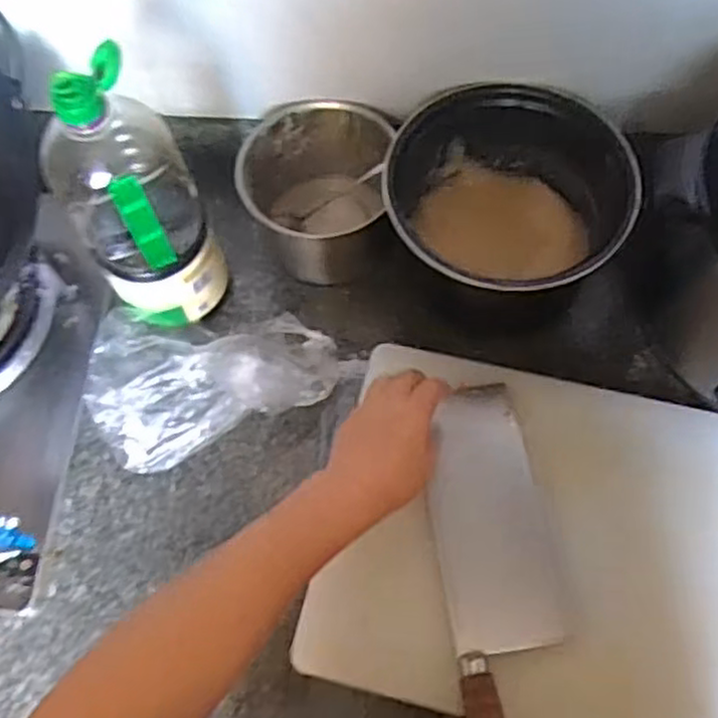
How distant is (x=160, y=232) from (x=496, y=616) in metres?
0.420

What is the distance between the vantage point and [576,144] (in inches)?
26.18

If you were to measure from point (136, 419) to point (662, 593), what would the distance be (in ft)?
1.562

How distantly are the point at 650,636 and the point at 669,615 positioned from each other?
2.3cm

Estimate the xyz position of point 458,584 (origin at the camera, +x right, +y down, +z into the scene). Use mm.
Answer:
(83, 190, 610)

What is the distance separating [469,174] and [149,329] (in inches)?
13.76

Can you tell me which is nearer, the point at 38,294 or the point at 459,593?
the point at 459,593

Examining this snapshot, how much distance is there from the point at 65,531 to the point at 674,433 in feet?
1.808

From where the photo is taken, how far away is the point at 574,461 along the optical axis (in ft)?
2.070

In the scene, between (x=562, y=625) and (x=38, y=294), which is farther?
(x=38, y=294)

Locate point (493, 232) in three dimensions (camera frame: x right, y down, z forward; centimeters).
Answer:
(13.7, -12.9, 74.2)

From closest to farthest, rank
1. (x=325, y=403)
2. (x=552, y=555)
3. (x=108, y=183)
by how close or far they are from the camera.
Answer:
(x=108, y=183) → (x=552, y=555) → (x=325, y=403)

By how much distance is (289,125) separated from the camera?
0.735m

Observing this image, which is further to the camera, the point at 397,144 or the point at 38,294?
the point at 38,294

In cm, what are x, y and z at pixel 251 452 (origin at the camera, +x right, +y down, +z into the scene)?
(-10.1, 8.7, 68.2)

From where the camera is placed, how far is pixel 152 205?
0.592m

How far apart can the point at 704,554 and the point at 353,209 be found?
0.475 m

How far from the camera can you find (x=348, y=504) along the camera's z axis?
18.97 inches

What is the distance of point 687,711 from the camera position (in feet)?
1.884

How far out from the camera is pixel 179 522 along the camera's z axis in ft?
2.212

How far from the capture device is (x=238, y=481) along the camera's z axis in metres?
0.682

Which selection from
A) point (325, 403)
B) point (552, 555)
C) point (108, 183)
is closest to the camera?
point (108, 183)

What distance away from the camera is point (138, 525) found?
670 millimetres
